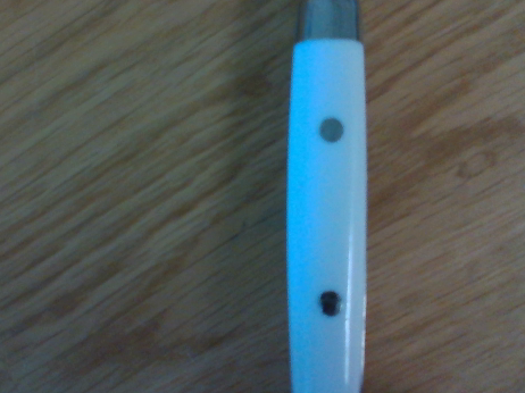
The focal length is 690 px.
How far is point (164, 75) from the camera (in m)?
0.156
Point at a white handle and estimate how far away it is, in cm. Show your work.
Location: (326, 145)
Endpoints: (288, 221), (365, 222)
Apparent span = √((365 − 288)² + (222 − 221)²) = 77 px
Actual span ≈ 1.5 cm
Distance = focal length × actual span ÷ apparent span = 690 × 1.5 ÷ 77 = 13.4 cm
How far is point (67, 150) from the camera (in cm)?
15.6
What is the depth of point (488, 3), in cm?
15.5
